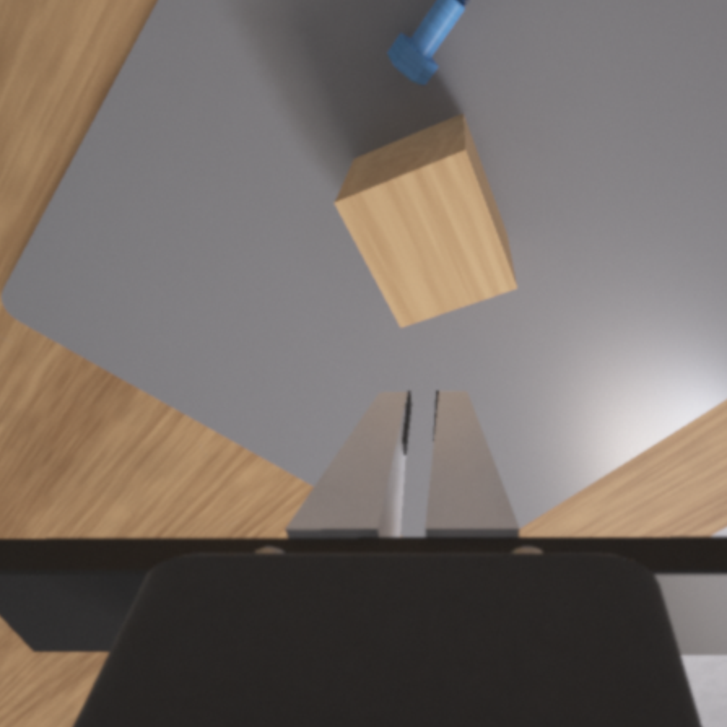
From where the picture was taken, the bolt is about 166 millimeters away.
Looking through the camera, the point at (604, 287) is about 227 millimeters away.
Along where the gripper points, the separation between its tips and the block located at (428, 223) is 66 millimeters.
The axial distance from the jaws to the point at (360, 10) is 107 millimeters.
